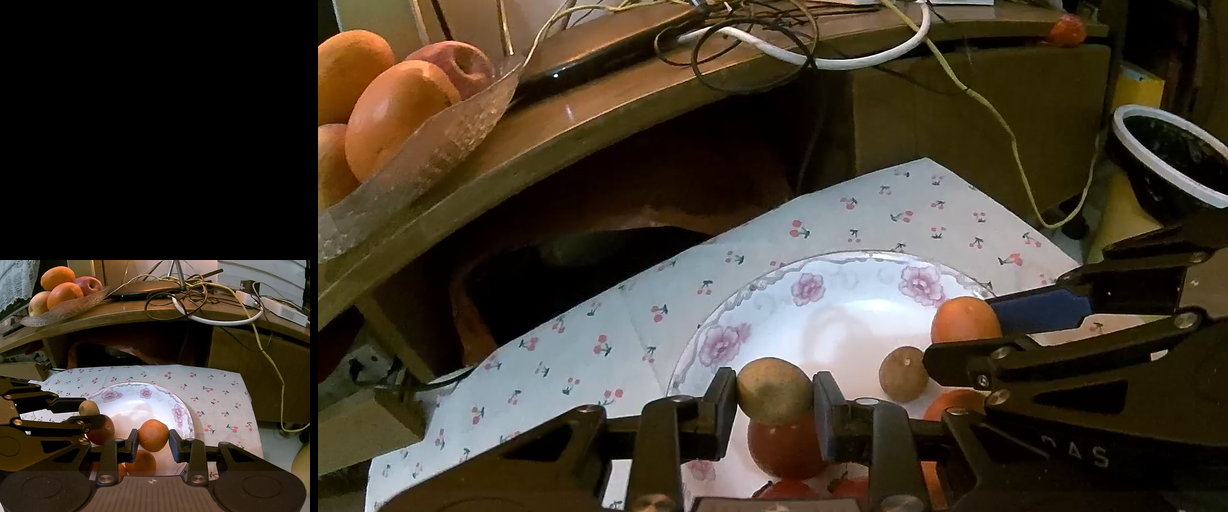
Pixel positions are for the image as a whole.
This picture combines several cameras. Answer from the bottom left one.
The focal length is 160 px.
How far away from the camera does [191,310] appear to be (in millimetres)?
237

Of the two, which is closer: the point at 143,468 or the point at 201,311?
the point at 143,468

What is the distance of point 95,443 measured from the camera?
0.177m

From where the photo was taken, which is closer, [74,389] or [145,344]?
[74,389]

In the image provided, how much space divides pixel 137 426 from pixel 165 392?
6.4cm

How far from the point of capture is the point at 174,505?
0.040m

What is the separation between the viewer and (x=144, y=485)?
0.051 metres

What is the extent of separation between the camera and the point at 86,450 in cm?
7.5

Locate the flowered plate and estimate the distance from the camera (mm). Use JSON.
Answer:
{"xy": [181, 415], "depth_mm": 200}

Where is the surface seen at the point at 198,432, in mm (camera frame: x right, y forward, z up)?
(61, 207, -65)

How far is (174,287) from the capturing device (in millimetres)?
329

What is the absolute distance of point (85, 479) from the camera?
1.95 inches

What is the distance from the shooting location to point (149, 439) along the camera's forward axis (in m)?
0.129

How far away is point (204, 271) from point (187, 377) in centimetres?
46.0

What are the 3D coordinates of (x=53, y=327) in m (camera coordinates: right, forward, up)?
(-0.218, 0.272, 0.129)

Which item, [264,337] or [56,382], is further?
[56,382]

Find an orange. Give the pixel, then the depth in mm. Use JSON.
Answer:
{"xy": [153, 435], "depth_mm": 129}

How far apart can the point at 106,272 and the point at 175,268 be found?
0.231 metres

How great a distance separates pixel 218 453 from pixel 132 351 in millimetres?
303
